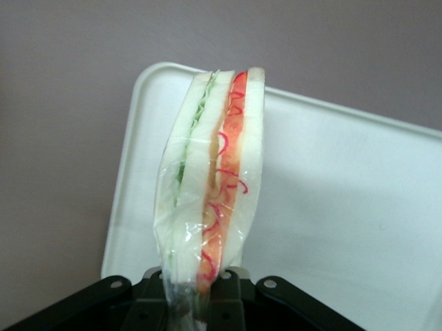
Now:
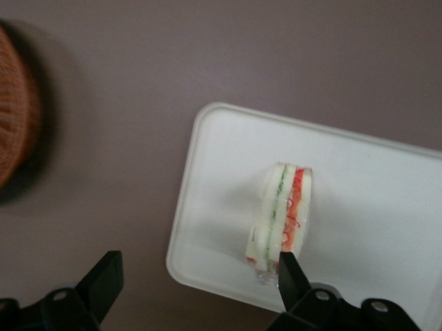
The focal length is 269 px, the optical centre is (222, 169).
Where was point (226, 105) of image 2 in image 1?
[179, 67]
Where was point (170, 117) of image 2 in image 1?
[103, 82]
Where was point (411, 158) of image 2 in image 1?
[416, 142]
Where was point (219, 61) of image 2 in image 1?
[168, 2]
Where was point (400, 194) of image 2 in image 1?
[400, 187]
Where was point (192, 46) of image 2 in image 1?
out of view
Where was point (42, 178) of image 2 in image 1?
out of view
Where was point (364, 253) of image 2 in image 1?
[353, 260]
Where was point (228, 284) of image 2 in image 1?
hidden
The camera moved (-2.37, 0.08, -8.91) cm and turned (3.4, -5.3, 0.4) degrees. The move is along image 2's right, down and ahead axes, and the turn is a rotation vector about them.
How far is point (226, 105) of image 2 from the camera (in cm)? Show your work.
In image 1: (179, 67)
Lens distortion: small
With the camera's turn undone = (179, 67) rotated by (-3.4, 5.3, -0.4) degrees = (204, 86)
Parallax in x = 204 - 226 = -22 px
Pixels from centre = 204 - 222 = -18 px
Depth = (focal length * move right - pixels from centre * move ahead) / parallax = (269 * (-2.37) - (-18) * (-8.91)) / (-22) = (-637.53 - 160.38) / (-22) = -797.91 / (-22) = 36.3 cm
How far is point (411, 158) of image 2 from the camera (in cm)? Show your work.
In image 1: (416, 142)
Lens distortion: small
With the camera's turn undone = (416, 142) rotated by (-3.4, 5.3, -0.4) degrees = (455, 155)
Parallax in x = 455 - 411 = 44 px
Pixels from centre = 455 - 222 = 233 px
Depth = (focal length * move right - pixels from centre * move ahead) / parallax = (269 * (-2.37) - 233 * (-8.91)) / 44 = (-637.53 - (-2076.03)) / 44 = 1438.5 / 44 = 32.7 cm
